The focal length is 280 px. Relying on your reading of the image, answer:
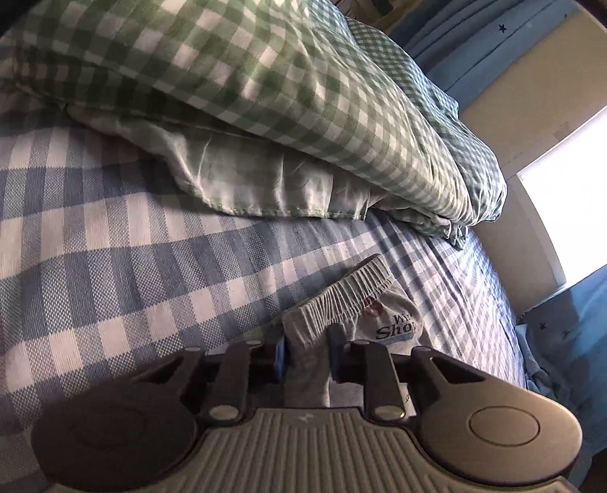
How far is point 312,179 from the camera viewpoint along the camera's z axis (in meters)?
0.21

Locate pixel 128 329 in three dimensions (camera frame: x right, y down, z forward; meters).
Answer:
(-0.078, 0.029, 0.102)

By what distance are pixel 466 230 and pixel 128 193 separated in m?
0.71

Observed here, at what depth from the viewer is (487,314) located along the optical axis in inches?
20.69

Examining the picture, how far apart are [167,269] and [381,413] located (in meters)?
0.12

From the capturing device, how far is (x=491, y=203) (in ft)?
1.59

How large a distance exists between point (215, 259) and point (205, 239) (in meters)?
0.01

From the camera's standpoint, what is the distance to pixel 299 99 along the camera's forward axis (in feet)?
0.48

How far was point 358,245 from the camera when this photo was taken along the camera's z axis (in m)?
0.27

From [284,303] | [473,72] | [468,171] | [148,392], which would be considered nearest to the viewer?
[148,392]

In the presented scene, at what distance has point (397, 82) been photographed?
0.46 m

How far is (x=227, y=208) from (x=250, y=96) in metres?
0.07

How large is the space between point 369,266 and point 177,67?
0.17m

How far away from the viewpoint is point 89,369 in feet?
0.27

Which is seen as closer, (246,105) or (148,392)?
(148,392)

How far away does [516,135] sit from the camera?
765 mm

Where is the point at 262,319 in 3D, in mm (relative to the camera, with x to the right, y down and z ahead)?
(-25, 32, 155)

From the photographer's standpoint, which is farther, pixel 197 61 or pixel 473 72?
pixel 473 72

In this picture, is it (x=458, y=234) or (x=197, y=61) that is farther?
(x=458, y=234)

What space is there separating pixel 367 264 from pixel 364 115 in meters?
0.11

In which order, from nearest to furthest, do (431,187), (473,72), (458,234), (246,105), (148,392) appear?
1. (148,392)
2. (246,105)
3. (431,187)
4. (458,234)
5. (473,72)

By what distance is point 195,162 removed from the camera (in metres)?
0.15

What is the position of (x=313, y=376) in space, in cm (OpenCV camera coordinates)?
(0.3, 5.3, 12.5)
